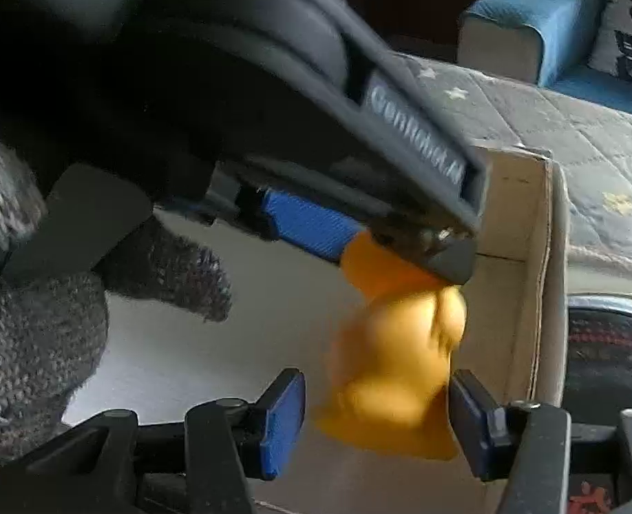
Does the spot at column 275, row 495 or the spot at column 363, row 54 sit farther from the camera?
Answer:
The spot at column 275, row 495
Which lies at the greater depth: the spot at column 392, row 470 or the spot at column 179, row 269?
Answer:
The spot at column 392, row 470
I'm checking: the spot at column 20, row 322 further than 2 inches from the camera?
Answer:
Yep
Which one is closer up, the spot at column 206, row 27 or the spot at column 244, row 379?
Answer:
The spot at column 206, row 27
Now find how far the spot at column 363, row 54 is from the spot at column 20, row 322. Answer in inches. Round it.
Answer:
3 inches
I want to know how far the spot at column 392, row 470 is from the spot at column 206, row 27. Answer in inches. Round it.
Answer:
7 inches
